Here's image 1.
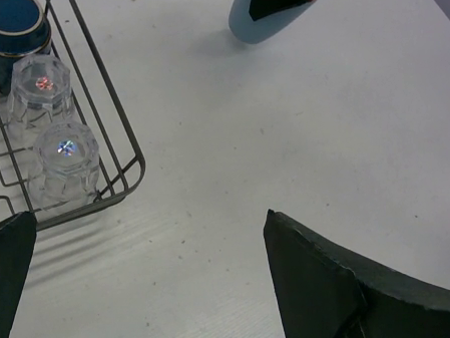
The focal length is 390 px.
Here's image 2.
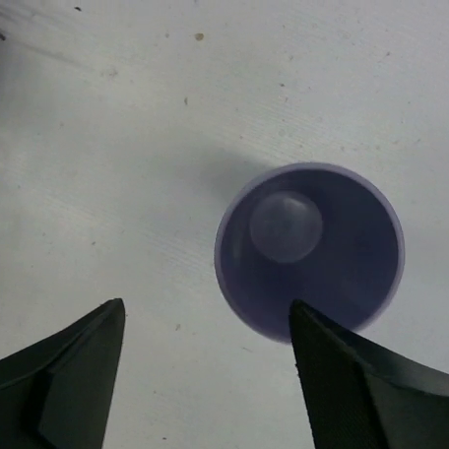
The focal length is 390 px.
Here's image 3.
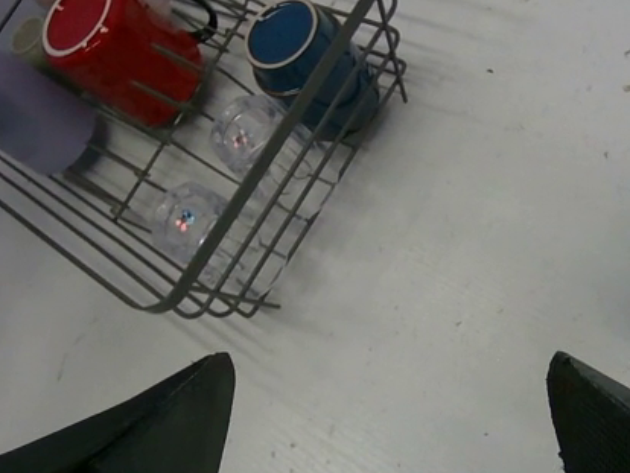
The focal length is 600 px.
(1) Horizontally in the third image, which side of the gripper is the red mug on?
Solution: left
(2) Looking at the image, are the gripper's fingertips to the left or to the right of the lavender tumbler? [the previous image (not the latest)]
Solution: left
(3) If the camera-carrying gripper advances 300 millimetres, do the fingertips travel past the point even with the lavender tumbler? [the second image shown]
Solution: Yes.
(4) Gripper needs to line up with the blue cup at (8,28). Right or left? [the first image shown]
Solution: left
